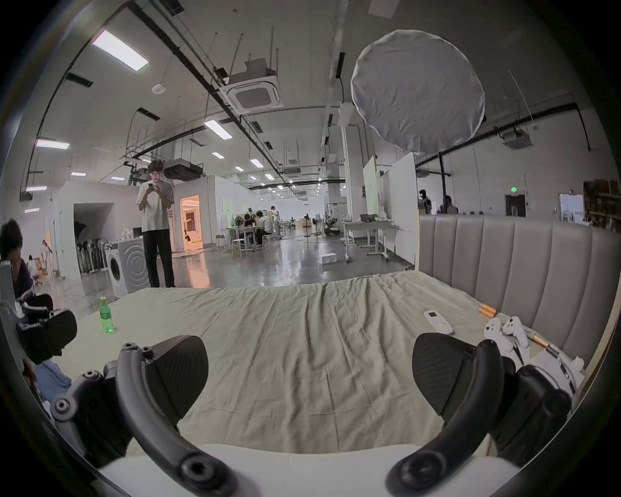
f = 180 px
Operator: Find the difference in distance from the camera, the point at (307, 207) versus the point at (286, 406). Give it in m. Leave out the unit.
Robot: 7.08
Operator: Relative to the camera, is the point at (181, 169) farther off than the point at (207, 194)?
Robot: No
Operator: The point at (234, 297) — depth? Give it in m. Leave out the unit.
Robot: 0.87
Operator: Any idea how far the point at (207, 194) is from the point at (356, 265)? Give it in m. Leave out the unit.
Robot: 6.47
